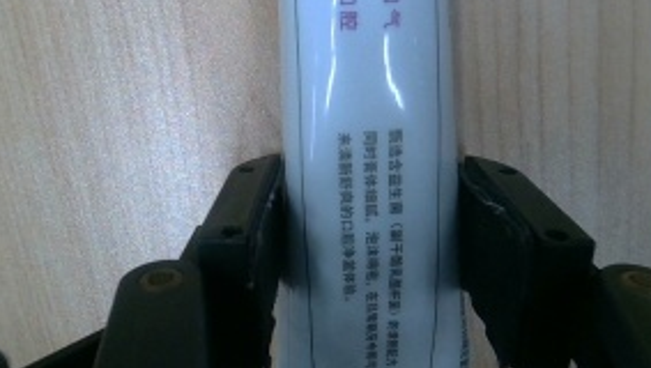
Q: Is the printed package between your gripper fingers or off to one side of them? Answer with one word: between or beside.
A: Between
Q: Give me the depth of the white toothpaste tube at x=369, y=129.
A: approx. 0.078 m
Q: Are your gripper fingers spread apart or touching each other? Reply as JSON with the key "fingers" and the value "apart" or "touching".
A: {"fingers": "apart"}
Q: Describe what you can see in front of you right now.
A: A pale, glossy tube-like package with printed Chinese text sits between two black gripper fingers. Behind it is a light surface with a wood-grain pattern. Some of the printing near the top is purple or pink, and the rest is dark.
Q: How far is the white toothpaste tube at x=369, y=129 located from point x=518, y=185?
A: approx. 0.026 m
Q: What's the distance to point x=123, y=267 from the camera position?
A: approx. 0.113 m
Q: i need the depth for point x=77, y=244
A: approx. 0.112 m
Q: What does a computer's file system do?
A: It organises how files are stored, named and found on a storage device.
